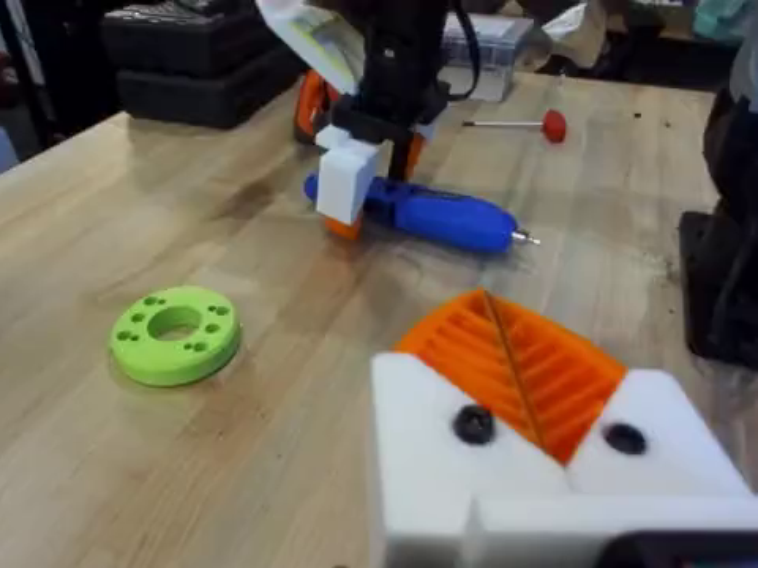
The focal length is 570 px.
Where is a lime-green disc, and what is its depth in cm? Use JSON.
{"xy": [172, 340], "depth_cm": 41.8}
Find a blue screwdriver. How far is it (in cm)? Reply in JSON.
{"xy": [454, 220], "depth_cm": 48.5}
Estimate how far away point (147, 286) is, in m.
0.474
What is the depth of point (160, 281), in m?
0.479
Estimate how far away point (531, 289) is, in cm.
46.5
